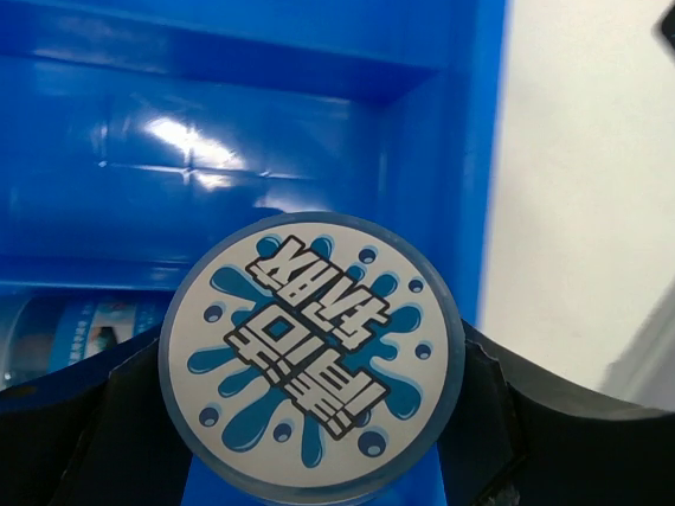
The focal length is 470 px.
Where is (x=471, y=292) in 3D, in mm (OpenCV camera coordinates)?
(45, 13, 154)

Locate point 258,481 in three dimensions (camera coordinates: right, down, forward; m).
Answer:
(-0.014, 0.040, 0.081)

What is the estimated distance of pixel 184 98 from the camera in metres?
0.20

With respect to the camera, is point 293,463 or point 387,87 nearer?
point 293,463

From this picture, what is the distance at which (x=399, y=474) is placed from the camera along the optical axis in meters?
0.08

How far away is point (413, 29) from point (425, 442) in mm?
165

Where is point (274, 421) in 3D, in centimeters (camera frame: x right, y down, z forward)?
(-1.2, 3.1, 8.6)

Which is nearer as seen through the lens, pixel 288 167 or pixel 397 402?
pixel 397 402

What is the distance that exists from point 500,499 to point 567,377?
0.699 ft

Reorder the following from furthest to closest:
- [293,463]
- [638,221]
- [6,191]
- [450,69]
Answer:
[638,221]
[6,191]
[450,69]
[293,463]

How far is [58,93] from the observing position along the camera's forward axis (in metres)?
0.19

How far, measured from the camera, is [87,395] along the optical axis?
74mm

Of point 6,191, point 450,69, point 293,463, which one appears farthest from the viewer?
point 6,191

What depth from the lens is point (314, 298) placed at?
9.9cm

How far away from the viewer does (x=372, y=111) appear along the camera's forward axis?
0.704ft

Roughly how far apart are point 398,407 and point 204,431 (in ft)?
0.12

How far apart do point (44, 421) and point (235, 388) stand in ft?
0.11

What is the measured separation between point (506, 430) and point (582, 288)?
0.21 m

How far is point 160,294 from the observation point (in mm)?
167

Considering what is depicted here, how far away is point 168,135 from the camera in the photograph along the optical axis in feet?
0.65

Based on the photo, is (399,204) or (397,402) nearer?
(397,402)

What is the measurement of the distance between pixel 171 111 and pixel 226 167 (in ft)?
0.11

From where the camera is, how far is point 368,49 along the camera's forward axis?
8.28 inches
